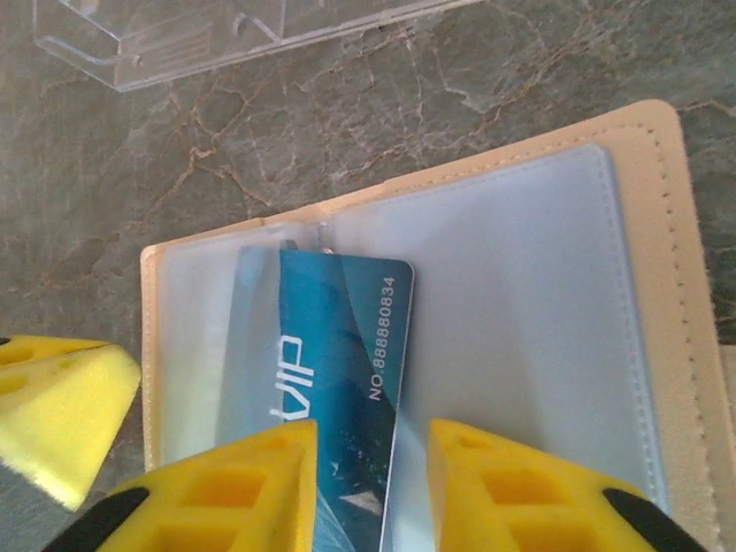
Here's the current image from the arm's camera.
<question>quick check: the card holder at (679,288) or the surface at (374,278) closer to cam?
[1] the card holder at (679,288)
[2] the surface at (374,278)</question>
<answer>1</answer>
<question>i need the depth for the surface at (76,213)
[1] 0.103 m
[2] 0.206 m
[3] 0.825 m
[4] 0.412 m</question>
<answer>2</answer>
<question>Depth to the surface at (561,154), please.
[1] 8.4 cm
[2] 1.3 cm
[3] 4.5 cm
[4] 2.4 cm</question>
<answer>1</answer>
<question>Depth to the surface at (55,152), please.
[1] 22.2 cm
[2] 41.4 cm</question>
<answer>1</answer>
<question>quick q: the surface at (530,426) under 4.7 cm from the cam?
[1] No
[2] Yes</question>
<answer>1</answer>
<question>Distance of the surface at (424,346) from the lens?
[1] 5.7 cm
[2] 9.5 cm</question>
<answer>2</answer>
